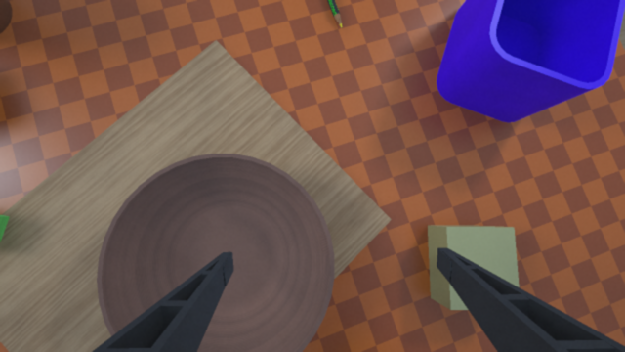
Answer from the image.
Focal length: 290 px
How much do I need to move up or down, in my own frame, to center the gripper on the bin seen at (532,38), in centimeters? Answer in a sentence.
Nudge it 14.8 cm up.
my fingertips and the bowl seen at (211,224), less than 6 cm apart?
No.
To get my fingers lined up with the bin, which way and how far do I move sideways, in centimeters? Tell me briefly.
Approximately 20.2 cm to the right.
